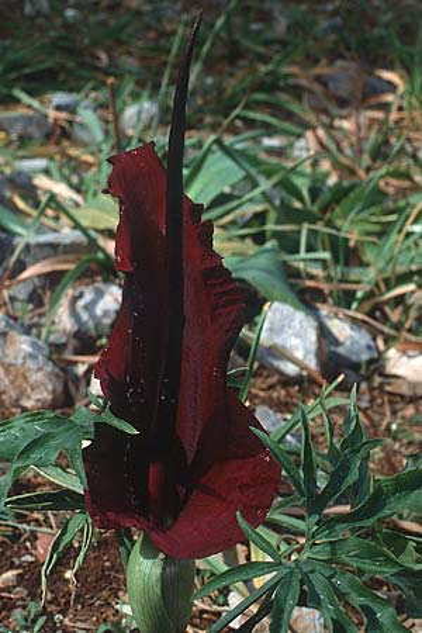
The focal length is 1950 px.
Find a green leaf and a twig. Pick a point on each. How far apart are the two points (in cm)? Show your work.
Green leaf: pixel (308, 463), depth ≈ 141.3 cm
Twig: pixel (114, 113), depth ≈ 222.0 cm
Difference across the image ≈ 38.4 cm
Depth difference = 222.0 - 141.3 = 80.7 cm
Straight-line distance = √(difference across the image² + depth difference²) = √(38.4² + 80.7²) = 89.4 cm
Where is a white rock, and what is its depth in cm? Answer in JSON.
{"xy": [289, 339], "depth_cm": 210.2}
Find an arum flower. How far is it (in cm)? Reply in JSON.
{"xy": [173, 370], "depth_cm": 139.1}
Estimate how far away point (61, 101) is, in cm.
285.6
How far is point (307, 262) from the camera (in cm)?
226.5
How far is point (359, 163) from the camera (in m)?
2.550
